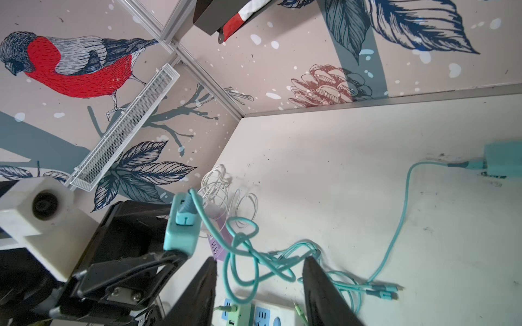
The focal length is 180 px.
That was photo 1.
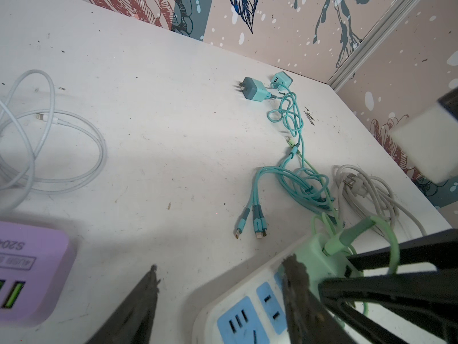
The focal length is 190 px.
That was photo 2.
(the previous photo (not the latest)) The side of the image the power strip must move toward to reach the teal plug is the left.
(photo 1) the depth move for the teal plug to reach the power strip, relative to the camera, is farther
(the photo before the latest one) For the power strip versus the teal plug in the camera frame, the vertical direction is down.
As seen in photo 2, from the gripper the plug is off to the right.
